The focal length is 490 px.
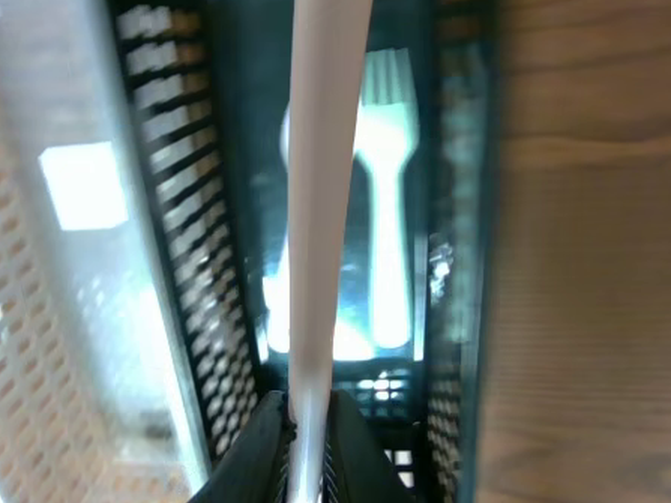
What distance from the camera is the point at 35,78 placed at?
9.48 inches

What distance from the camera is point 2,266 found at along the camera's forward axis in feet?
0.801

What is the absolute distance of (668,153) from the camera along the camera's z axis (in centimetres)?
24.1

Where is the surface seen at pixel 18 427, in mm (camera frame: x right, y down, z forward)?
(-179, 100, 263)

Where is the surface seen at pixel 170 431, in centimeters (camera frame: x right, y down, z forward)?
(-11.7, 12.7, 33.6)

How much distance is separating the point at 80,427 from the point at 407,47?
1.016 feet

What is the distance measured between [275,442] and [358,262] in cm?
19.8

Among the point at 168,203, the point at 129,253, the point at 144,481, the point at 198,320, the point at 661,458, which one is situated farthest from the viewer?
the point at 144,481

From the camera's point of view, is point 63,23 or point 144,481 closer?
point 63,23

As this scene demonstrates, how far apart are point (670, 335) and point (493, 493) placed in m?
0.154

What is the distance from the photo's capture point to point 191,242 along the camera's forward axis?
208 millimetres

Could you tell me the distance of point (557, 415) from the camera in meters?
0.309

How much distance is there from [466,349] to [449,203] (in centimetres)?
8.0

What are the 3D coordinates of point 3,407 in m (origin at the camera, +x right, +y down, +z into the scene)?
(-0.180, 0.085, 0.251)

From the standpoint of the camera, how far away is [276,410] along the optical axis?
8.5 centimetres

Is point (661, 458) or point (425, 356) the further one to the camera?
point (661, 458)

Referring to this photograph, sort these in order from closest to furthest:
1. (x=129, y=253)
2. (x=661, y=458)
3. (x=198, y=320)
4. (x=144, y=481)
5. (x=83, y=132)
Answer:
(x=198, y=320), (x=83, y=132), (x=129, y=253), (x=661, y=458), (x=144, y=481)

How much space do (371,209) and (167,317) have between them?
119mm

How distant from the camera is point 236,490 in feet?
0.203

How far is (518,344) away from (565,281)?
0.046 meters

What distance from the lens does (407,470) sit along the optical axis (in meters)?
0.302

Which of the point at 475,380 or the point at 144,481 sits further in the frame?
the point at 144,481

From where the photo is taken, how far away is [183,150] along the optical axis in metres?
0.202
